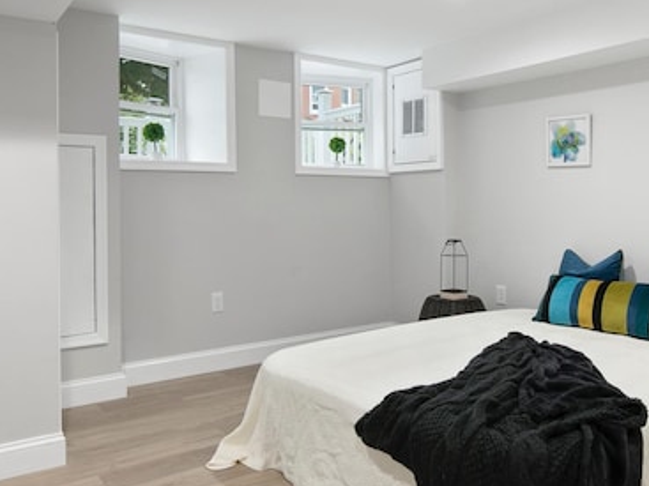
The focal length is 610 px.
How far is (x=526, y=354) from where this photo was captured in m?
2.32

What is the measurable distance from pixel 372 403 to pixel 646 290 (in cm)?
181

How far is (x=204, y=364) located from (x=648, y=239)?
2.95 metres

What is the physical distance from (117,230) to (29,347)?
1162 mm

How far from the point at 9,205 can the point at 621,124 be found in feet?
10.9

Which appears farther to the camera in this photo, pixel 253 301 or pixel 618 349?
pixel 253 301

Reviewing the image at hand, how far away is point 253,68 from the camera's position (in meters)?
4.39

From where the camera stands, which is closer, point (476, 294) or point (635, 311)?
point (635, 311)

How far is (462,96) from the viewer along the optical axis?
15.0 ft

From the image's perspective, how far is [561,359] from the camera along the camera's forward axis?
7.51 ft

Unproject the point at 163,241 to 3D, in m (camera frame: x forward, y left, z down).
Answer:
(4.08, 1.06, -0.02)

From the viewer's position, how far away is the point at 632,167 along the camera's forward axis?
3.53 meters

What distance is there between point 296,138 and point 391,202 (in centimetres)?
104

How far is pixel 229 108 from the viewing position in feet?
14.1

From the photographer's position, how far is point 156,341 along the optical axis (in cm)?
408

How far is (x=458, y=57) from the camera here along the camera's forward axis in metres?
4.12

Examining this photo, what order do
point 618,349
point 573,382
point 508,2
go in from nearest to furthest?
point 573,382 < point 618,349 < point 508,2

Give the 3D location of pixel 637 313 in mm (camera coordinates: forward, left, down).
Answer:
(3062, -1608, 361)

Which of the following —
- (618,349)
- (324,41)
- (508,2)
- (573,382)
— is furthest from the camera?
(324,41)

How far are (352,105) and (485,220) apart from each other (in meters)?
1.58

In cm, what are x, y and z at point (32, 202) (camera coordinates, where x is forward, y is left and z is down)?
(271, 127, -18)

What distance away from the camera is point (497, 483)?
166 cm

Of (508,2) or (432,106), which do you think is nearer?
(508,2)
